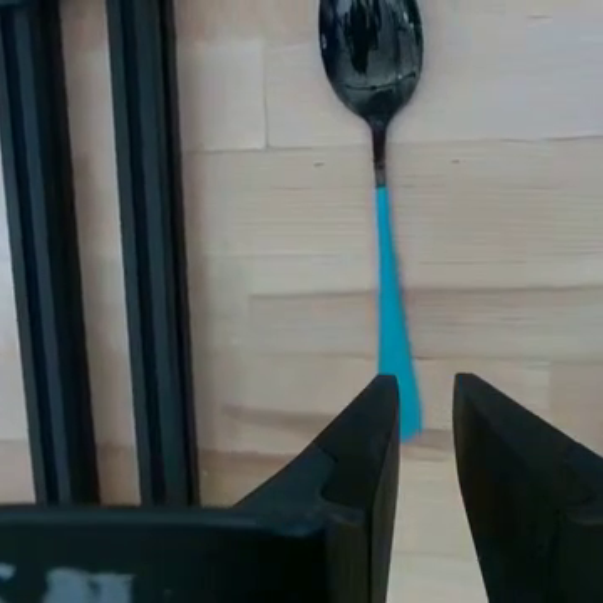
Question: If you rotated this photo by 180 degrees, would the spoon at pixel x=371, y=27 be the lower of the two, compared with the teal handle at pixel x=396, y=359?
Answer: yes

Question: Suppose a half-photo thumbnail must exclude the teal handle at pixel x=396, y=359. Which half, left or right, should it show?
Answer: left

